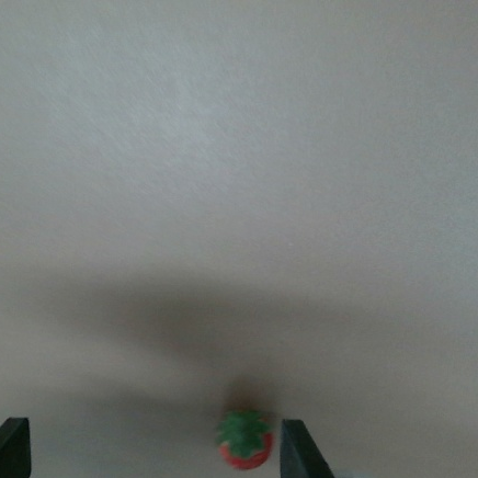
Prompt: Point the gripper at the strawberry at (246, 441): going by the camera picture, up or down? Return JSON.
Response: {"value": "down"}

Prompt: What is the projected distance from the fingertips to the strawberry at (246, 441) along the approach direction, in inches? Return JSON.
Response: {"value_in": 2.9}

Prompt: Sideways adjustment for the strawberry at (246, 441), in inches? Return JSON. Count right as positive.
Response: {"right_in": 1.8}

